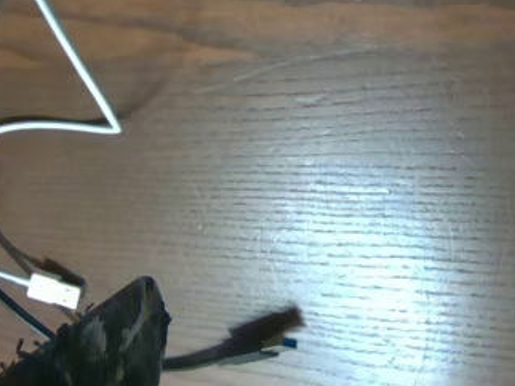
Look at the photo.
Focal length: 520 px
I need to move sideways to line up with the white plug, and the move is 15 cm left.
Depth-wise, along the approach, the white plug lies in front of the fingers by 14 cm.
